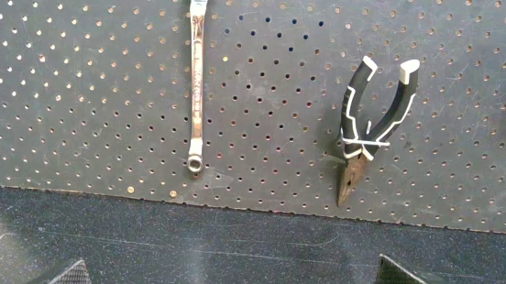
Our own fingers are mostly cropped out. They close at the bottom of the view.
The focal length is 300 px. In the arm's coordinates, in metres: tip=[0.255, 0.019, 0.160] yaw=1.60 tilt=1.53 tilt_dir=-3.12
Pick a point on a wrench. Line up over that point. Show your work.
Wrench: pixel (196, 87)
Going straight down, the gripper lands: below the image
Gap right in the image: about -0.045 m
Gap up in the image: about 0.237 m
Image right, in the arm's axes = (cos(yaw), sin(yaw)) = (cos(1.60), sin(1.60)) = (-0.029, 1.000)
Image up, in the arm's axes = (-sin(yaw), cos(yaw)) = (-1.000, -0.029)
Move = gap right * image right + gap up * image up = -0.045 * (-0.029, 1.000) + 0.237 * (-1.000, -0.029) = (-0.236, -0.052) m
Target = tip + move = (0.255, 0.019) + (-0.236, -0.052) = (0.019, -0.033) m
Distance to move = sqrt((-0.236)^2 + (-0.052)^2) = 0.242 m
Lined up already (within 0.02 m)? 0.242 >= 0.02, so no
